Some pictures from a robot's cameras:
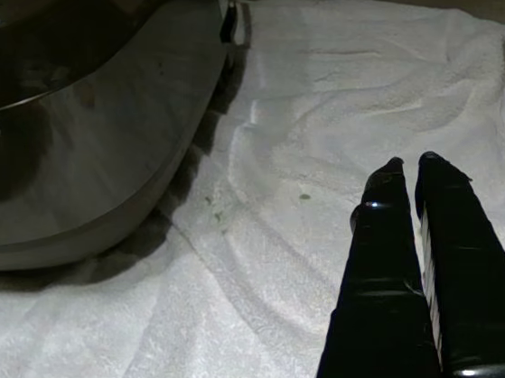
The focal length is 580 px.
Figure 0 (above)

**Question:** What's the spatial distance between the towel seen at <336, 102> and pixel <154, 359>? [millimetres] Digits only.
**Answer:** 271

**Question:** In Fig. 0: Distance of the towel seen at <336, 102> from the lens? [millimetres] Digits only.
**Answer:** 513

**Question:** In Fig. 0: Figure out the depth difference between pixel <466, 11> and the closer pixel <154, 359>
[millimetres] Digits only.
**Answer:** 239

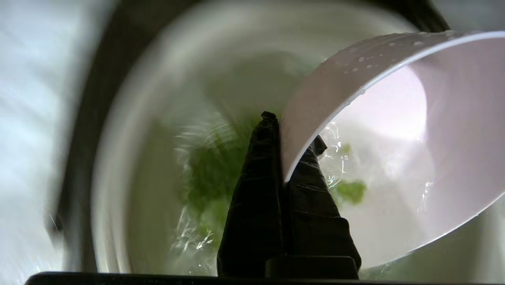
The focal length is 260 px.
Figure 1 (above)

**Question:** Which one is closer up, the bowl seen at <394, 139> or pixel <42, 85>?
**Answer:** bowl seen at <394, 139>

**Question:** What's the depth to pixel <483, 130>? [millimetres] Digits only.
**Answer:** 136

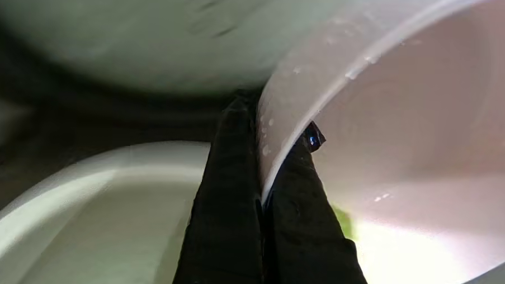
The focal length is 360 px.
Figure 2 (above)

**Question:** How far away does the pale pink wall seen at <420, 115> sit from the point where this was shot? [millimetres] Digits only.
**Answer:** 165

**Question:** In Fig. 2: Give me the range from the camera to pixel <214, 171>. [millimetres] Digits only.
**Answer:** 100

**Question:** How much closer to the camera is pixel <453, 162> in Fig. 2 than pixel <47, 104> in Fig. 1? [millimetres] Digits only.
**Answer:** 84

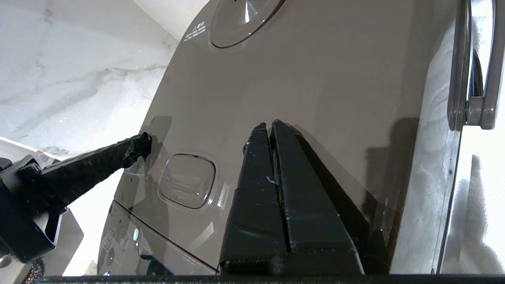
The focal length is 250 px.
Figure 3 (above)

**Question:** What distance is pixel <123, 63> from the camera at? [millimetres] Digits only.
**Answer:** 648

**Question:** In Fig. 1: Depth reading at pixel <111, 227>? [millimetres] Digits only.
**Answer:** 252

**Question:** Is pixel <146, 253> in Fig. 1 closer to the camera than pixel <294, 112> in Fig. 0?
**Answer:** Yes

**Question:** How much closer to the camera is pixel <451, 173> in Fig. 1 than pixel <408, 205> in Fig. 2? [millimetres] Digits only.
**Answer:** 26

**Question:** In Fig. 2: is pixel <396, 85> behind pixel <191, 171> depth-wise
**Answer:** No

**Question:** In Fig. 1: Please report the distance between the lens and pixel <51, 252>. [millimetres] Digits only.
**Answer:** 240

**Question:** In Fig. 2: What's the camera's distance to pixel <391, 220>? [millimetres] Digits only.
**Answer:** 180

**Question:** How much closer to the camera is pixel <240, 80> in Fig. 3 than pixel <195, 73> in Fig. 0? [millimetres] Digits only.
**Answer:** 211

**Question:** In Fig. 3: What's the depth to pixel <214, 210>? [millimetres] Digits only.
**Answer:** 175

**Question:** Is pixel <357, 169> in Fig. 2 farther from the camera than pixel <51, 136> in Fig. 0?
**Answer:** No

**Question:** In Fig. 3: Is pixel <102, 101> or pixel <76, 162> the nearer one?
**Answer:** pixel <76, 162>

